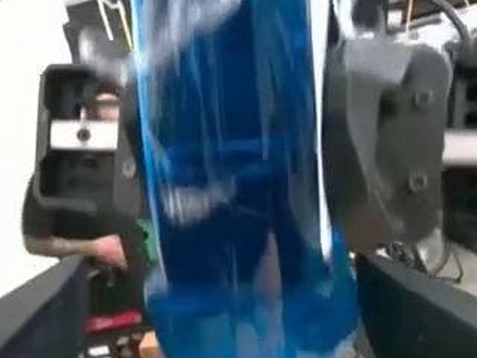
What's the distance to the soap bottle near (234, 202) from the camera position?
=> 3.4 in
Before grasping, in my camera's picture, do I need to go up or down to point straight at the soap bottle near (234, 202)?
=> up
